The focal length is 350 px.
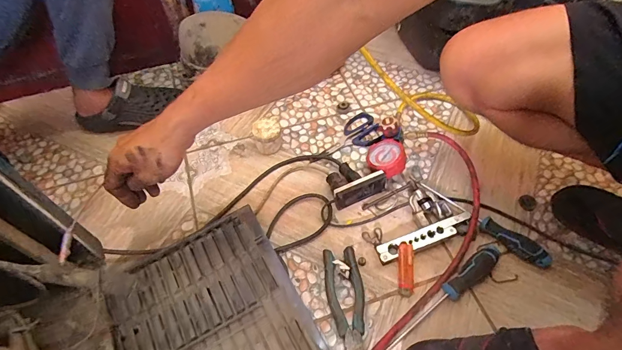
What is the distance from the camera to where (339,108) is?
770mm

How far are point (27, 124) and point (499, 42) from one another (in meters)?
0.932

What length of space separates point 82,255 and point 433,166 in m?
0.605

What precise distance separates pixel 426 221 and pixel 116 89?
2.071 feet

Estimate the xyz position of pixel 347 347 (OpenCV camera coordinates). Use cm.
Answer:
(5.1, 24.2, 48.8)

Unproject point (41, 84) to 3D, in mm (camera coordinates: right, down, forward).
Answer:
(-644, -215, 826)

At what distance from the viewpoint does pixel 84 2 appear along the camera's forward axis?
563mm

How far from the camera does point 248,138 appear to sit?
74.6 cm

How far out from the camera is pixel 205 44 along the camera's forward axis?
0.667 m

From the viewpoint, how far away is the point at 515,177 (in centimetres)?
69.9

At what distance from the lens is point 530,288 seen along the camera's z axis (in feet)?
1.777

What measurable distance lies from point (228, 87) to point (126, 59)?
611 millimetres

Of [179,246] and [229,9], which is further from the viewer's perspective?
[229,9]

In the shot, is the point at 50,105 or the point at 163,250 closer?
the point at 163,250

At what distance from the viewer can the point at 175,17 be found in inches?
31.60

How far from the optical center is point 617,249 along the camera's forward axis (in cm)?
56.1

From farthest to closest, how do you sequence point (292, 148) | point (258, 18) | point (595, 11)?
point (292, 148) > point (595, 11) > point (258, 18)

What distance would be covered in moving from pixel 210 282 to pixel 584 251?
24.20 inches

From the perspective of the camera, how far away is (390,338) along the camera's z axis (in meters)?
0.499

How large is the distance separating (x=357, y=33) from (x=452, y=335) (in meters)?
0.446

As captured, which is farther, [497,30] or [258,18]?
[497,30]

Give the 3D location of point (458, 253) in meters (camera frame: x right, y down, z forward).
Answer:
(0.242, 0.129, 0.571)

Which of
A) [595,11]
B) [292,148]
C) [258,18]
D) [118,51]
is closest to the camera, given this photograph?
[258,18]
